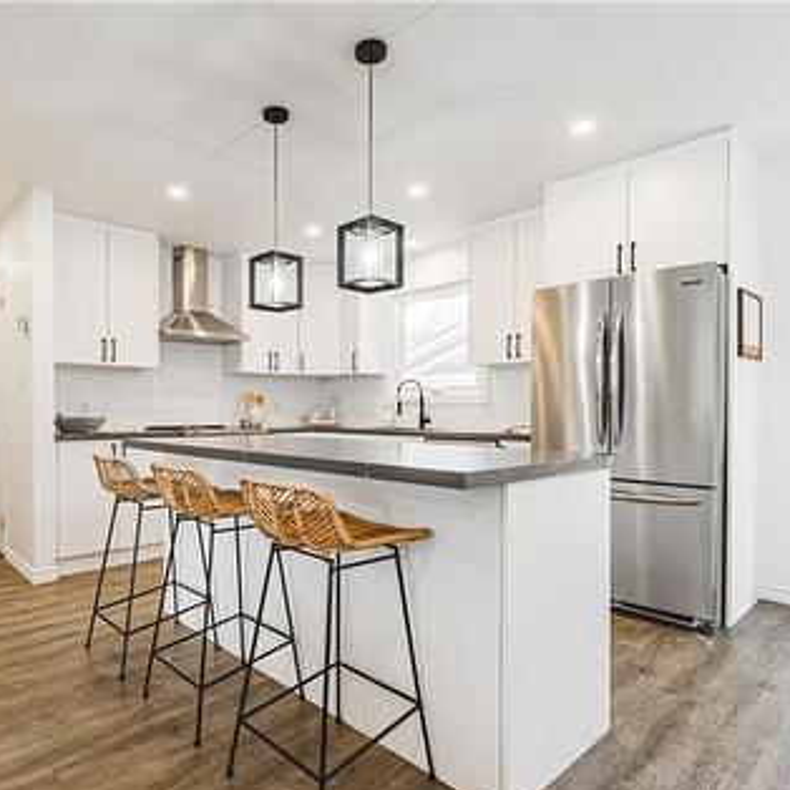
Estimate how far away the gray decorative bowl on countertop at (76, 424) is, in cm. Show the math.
Edges: (54, 420), (104, 424)
Real size ≈ 37.4 cm
Size in the image = √((104 − 54)² + (424 − 420)²) = 50 px
Focal length ≈ 590 px
Distance = focal length × real size ÷ size in the image = 590 × 37.4 ÷ 50 = 441.3 cm
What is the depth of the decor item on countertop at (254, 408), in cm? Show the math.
Edges: (253, 390), (253, 430)
Real size ≈ 38.3 cm
Size in the image = 430 − 390 = 40 px
Distance = focal length × real size ÷ size in the image = 590 × 38.3 ÷ 40 = 564.9 cm
